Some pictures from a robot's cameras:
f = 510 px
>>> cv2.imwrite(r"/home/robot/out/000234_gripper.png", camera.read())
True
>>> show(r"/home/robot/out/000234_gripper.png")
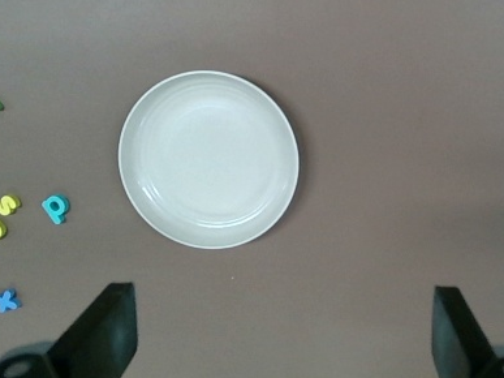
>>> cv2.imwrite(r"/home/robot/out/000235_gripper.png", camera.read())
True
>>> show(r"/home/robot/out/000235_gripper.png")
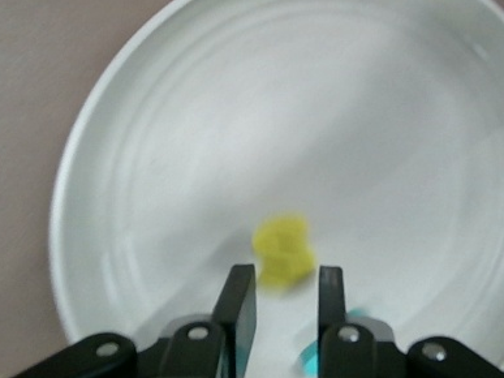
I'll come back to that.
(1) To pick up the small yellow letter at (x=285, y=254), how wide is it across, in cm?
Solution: about 2.3 centimeters
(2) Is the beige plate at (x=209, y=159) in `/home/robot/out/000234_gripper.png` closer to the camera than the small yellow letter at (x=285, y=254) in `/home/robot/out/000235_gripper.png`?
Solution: no
